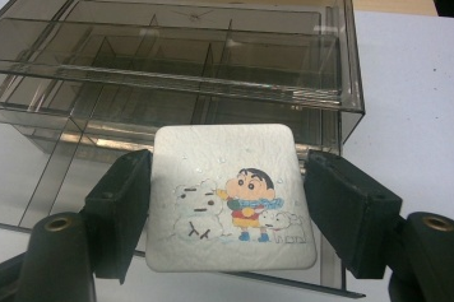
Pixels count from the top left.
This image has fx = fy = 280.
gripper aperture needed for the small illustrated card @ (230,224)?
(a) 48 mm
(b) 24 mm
a
